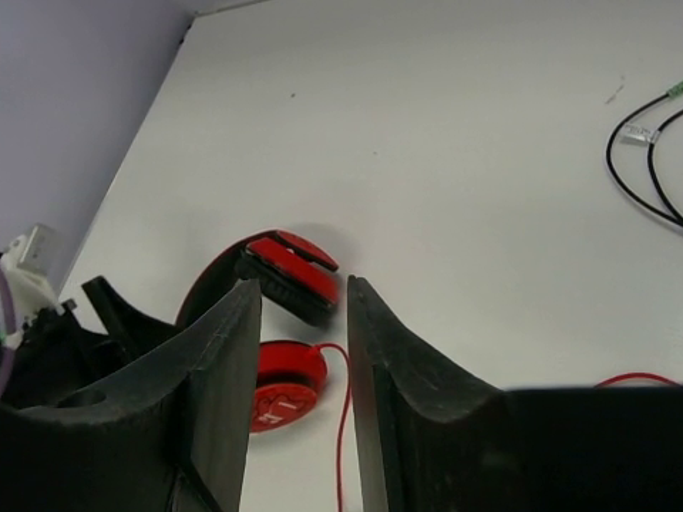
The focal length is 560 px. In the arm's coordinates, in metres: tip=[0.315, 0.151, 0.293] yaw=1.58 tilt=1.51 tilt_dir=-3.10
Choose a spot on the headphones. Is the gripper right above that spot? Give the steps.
Headphones: at (293, 270)
Where the gripper would land: (574, 468)
Offset right in the picture ≈ -0.148 m
Offset up in the picture ≈ 0.145 m
Picture right, in the arm's axes = (cos(yaw), sin(yaw)) = (cos(1.58), sin(1.58)) = (-0.009, 1.000)
Picture up, in the arm's axes = (-sin(yaw), cos(yaw)) = (-1.000, -0.009)
Move = offset right × picture right + offset up × picture up = -0.148 × (-0.009, 1.000) + 0.145 × (-1.000, -0.009) = (-0.144, -0.149) m
New position = tip + move = (0.315, 0.151) + (-0.144, -0.149) = (0.171, 0.002) m
Distance to move = √((-0.144)² + (-0.149)²) = 0.207 m
Lined up (within 0.02 m)? 0.207 ≥ 0.02, so no
